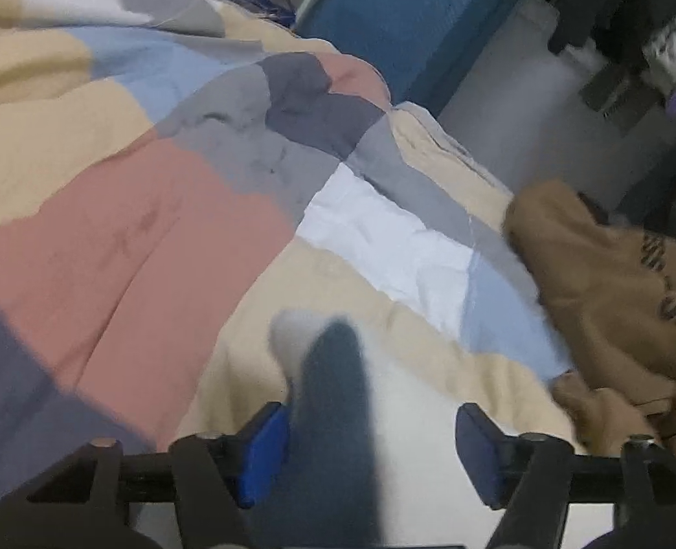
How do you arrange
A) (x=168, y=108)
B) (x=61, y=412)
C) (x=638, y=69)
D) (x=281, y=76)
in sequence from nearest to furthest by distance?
(x=61, y=412)
(x=168, y=108)
(x=281, y=76)
(x=638, y=69)

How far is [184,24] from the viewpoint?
52.2cm

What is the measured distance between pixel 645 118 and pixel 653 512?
2323mm

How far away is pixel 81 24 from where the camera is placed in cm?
38.3

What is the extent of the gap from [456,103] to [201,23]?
1953 mm

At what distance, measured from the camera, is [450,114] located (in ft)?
7.597

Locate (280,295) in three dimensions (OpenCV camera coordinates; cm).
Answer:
(-4.2, 1.5, 35.3)

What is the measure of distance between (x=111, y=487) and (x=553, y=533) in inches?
3.07

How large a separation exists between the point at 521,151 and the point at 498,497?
2.422 metres

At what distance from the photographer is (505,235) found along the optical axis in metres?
0.683

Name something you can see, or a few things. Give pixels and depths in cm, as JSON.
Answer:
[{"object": "blue chair", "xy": [394, 4], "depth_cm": 128.8}, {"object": "patchwork quilt", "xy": [102, 167], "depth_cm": 34.3}]

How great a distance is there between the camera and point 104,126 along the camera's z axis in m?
0.360

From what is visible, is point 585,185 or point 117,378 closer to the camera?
point 117,378

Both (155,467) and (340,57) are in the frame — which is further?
(340,57)

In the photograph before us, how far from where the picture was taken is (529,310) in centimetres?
53.2

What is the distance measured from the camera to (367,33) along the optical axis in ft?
4.427

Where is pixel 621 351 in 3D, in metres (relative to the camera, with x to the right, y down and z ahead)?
(0.322, 0.084, 0.480)

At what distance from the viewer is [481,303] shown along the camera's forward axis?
0.472 metres
